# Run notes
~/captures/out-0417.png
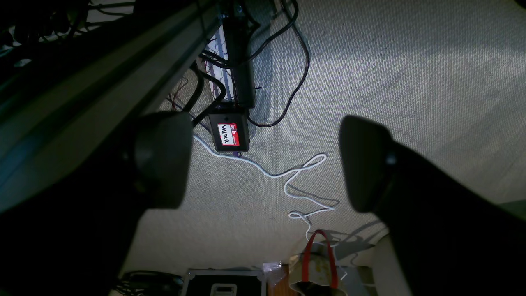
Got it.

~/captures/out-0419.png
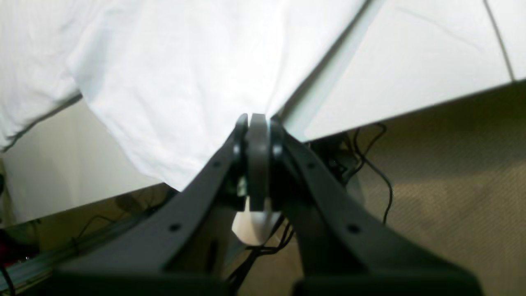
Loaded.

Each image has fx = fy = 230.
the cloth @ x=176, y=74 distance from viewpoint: 16 centimeters
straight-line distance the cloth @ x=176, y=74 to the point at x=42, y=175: 30 centimeters
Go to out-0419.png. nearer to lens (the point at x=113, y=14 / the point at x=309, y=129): the point at x=309, y=129
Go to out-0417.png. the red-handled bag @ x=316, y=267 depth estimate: 102 centimeters
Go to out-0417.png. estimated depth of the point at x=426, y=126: 68 centimeters
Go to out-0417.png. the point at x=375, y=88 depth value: 61 centimeters
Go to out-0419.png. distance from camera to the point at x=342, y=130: 11 centimeters
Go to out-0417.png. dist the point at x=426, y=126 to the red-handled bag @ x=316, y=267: 74 centimeters
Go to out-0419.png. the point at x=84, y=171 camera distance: 25 centimeters
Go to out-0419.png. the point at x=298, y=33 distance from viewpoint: 11 centimeters
